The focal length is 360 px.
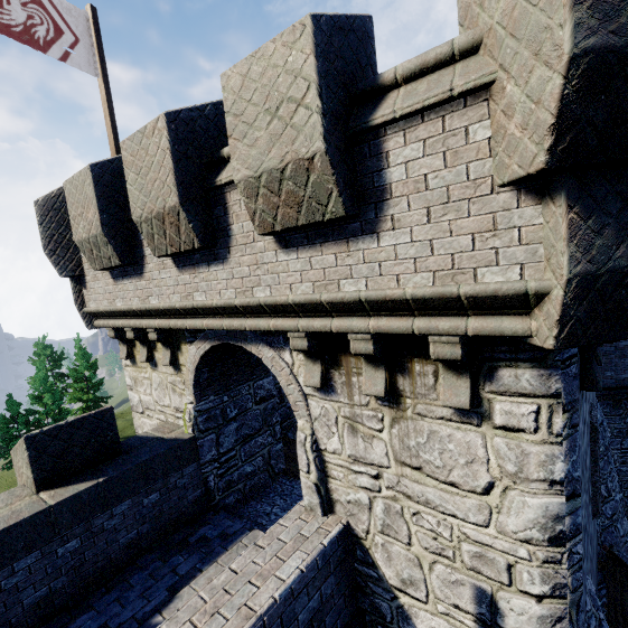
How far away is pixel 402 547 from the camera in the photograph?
4.79 metres

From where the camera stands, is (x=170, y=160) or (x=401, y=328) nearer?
(x=401, y=328)

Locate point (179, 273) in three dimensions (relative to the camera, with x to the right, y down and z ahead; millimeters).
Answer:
(-2271, -688, 6149)

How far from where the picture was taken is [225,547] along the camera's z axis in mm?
6512

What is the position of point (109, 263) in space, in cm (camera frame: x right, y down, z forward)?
(-398, -99, 709)

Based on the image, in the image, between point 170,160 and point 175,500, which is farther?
point 175,500

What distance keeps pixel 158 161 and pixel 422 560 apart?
6424 mm

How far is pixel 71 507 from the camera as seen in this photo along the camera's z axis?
18.8ft

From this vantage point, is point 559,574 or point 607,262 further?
point 559,574

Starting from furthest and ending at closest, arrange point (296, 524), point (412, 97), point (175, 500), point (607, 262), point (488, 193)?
point (175, 500) → point (296, 524) → point (412, 97) → point (488, 193) → point (607, 262)

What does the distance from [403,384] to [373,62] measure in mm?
3758

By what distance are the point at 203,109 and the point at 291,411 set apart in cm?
919

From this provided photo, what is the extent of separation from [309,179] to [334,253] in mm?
857

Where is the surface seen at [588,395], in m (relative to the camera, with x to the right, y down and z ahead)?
(4.52, 1.34, 5.77)

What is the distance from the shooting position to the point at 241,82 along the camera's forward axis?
387 centimetres

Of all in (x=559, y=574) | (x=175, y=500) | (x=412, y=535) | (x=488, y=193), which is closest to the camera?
(x=488, y=193)

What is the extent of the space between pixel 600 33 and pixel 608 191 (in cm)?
102

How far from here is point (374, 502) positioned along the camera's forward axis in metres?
4.95

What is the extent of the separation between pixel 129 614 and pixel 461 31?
331 inches

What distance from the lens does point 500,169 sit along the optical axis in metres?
2.84

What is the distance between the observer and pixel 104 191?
6.59 meters

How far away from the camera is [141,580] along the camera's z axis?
6.01 meters

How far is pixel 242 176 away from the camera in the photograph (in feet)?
13.4
